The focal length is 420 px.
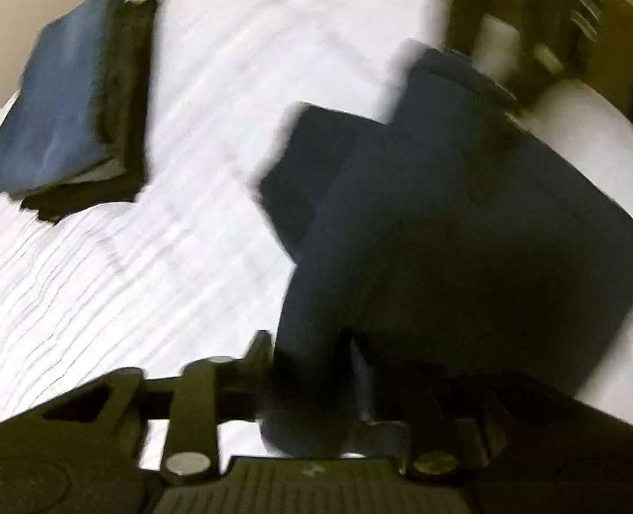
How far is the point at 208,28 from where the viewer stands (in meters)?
0.516

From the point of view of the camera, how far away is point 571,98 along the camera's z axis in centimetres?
33.5

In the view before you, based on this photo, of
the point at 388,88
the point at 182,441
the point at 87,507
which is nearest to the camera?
the point at 87,507

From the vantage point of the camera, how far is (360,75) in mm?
429

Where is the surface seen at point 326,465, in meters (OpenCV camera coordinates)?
(0.002, 0.035, 0.065)

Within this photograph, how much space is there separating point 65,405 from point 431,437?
77 millimetres

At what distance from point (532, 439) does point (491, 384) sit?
23 millimetres

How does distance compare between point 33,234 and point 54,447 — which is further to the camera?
point 33,234

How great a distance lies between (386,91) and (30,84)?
0.530 metres

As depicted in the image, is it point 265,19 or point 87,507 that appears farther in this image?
point 265,19

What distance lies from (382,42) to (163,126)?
0.295m

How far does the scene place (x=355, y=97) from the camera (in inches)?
16.71

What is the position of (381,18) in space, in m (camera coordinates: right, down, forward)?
(0.077, -0.281, 0.436)

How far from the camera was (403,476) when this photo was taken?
62 mm

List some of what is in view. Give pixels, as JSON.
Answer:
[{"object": "white bed", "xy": [150, 274]}, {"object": "dark navy garment", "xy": [463, 230]}]

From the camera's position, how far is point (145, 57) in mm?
513

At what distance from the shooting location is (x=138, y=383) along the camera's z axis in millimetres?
88

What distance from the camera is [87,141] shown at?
1.395 feet
